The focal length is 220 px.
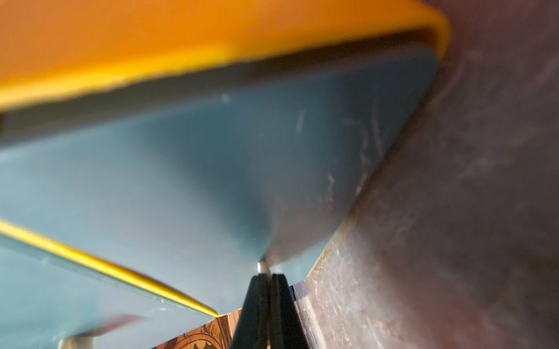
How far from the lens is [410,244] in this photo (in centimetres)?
6.6

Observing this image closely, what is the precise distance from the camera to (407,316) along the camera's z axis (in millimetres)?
78

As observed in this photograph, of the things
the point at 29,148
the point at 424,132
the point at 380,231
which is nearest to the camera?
the point at 29,148

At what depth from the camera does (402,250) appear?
0.070 meters

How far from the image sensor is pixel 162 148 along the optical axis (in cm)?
3.5

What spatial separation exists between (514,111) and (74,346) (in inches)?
5.44

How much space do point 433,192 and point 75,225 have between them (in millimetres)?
76

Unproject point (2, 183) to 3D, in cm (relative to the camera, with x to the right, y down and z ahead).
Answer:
(-4.3, 0.1, 3.2)

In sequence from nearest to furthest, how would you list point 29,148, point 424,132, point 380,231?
1. point 29,148
2. point 424,132
3. point 380,231

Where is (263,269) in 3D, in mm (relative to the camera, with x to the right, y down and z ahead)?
(-7, 35, 92)

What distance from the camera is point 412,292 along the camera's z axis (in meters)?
0.071

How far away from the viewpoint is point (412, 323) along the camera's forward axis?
0.076 metres

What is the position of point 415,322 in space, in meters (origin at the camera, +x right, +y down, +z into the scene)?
(0.042, 0.043, 0.075)

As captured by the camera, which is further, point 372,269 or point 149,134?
point 372,269

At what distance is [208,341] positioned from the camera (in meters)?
0.310

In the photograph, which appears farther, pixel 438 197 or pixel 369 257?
pixel 369 257

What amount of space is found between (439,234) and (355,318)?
3.47 inches

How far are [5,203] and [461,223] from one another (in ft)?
0.275

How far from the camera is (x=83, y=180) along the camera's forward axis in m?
0.035

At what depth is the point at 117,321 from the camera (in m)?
0.087

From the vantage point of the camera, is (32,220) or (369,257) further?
(369,257)

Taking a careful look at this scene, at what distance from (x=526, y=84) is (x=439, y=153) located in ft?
0.056

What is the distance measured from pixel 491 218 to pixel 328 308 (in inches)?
5.77
